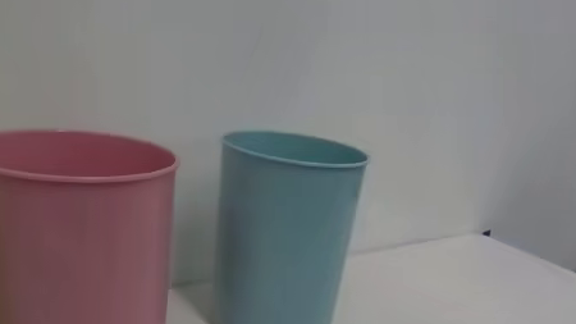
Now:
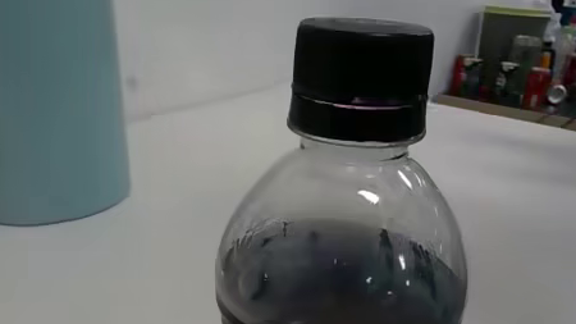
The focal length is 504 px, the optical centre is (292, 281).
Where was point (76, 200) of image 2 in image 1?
out of view
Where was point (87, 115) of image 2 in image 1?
[320, 289]
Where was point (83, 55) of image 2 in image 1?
[329, 251]
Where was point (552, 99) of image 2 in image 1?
out of view
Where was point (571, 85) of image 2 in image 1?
out of view
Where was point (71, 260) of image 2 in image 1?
out of view
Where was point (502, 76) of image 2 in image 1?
out of view
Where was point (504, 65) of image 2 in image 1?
out of view
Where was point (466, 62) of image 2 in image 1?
out of view
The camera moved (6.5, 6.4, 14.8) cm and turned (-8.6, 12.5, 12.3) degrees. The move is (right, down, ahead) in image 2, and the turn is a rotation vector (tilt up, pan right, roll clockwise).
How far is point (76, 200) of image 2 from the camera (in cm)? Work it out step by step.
Same point in image 1: out of view, so can't triangulate
Depth by eye ~ 41.9 cm
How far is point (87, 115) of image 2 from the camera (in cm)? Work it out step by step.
Same point in image 1: (320, 289)
Lens distortion: small
Corrected for the turn = (320, 289) rotated by (8.6, -12.5, -12.3) degrees = (202, 219)
Disparity in x = 202 - 87 = 115 px
Pixels from centre = 202 - 292 = -90 px
Depth = (focal length * move right - pixels from centre * move ahead) / disparity = (504 * 6.5 - (-90) * 14.8) / 115 = (3276 - (-1332)) / 115 = 4608 / 115 = 40.1 cm
